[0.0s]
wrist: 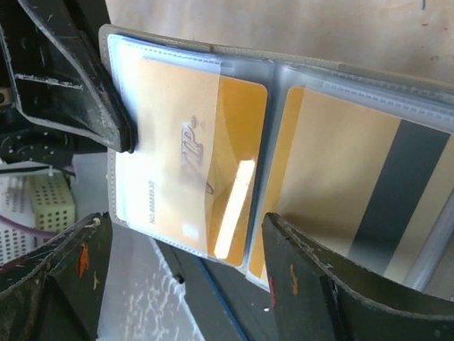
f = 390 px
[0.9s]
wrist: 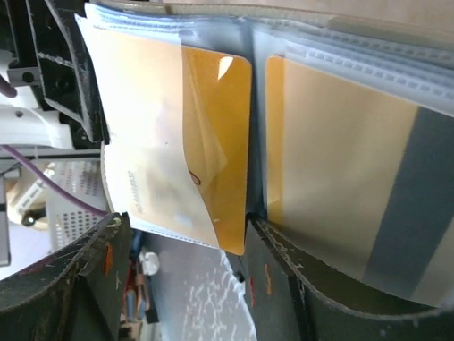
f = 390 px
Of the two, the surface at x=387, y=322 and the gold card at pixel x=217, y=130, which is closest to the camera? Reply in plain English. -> Going with the surface at x=387, y=322.
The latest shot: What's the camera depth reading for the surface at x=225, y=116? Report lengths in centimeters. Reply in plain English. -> 11.5 centimetres or so.
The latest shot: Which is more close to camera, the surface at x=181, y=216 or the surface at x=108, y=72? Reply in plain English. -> The surface at x=108, y=72 sits closer.
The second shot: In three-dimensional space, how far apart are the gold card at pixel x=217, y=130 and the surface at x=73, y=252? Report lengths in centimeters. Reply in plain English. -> Somewhere around 5.4 centimetres.
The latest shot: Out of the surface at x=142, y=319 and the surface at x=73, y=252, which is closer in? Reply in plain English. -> That would be the surface at x=73, y=252.
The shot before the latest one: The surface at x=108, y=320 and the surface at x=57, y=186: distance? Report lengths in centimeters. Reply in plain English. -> Looks like 34.0 centimetres.
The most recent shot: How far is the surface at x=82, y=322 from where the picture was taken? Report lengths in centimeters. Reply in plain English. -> I'd say 8.6 centimetres.
